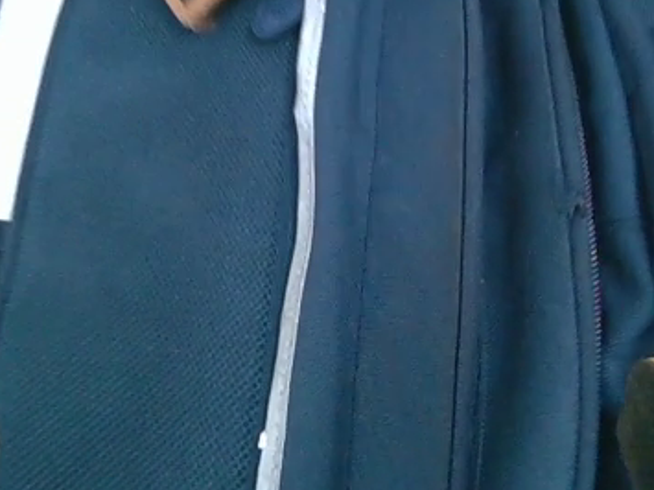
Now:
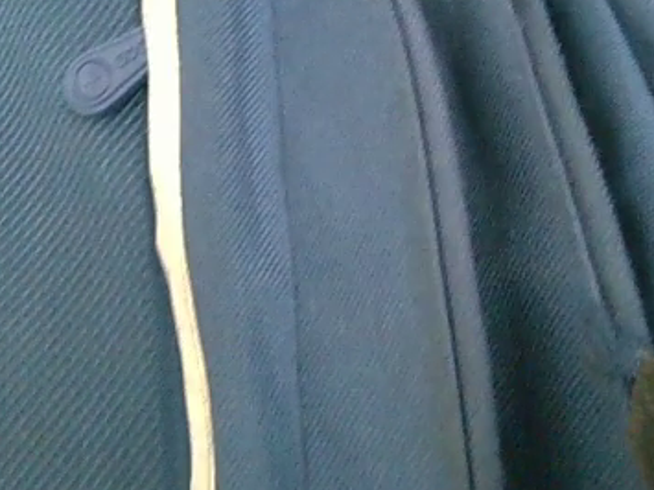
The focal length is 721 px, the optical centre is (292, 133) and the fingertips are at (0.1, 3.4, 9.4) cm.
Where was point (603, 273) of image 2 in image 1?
[565, 155]
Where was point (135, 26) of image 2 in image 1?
out of view
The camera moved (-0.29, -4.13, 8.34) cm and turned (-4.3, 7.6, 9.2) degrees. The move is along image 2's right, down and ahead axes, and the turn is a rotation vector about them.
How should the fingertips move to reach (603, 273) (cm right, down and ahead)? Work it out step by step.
In image 1: (565, 155)
Lens distortion: small
With the camera's turn undone = (565, 155) rotated by (4.3, -7.6, -9.2) degrees = (457, 66)
Parallax in y = 66 - 273 = -207 px
Pixels from centre = 66 - 133 = -67 px
Depth = (focal length * move down - pixels from centre * move ahead) / parallax = (721 * (-4.13) - (-67) * 8.34) / (-207) = (-2977.73 - (-558.78)) / (-207) = -2418.95 / (-207) = 11.7 cm
Right of the camera = (x - centre x) * depth / focal length = (603 - 292) * 11.7 / 721 = 5.0 cm
Down from the camera = (y - centre y) * depth / focal length = (273 - 133) * 11.7 / 721 = 2.3 cm
Offset = (right, down, depth) - fingertips = (5.0, 2.3, 11.7) - (0.1, 3.4, 9.4) = (4.9, -1.1, 2.3) cm
Between the fingers? no
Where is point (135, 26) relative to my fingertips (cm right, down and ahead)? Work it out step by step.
In image 1: out of view, so can't triangulate
Estimated depth ≈ 14.8 cm
Right of the camera = (x - centre x) * depth / focal length = (135 - 292) * 14.8 / 721 = -3.2 cm
Down from the camera = (y - centre y) * depth / focal length = (26 - 133) * 14.8 / 721 = -2.2 cm
Offset = (right, down, depth) - fingertips = (-3.2, -2.2, 14.8) - (0.1, 3.4, 9.4) = (-3.3, -5.6, 5.4) cm
Between the fingers? no
